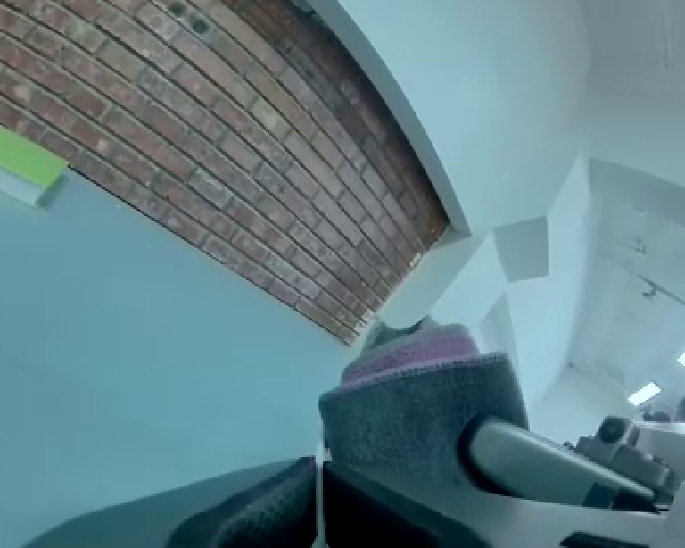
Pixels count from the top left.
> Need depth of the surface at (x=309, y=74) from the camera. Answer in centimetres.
Approximately 66.9 centimetres.
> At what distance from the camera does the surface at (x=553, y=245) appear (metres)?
Approximately 1.030 metres.
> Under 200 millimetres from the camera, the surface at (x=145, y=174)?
No.
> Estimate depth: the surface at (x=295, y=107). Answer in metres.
Approximately 0.686 metres.
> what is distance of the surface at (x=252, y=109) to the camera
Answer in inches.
Approximately 24.9 inches.
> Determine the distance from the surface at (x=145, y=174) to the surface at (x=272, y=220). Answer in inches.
Approximately 13.9 inches.
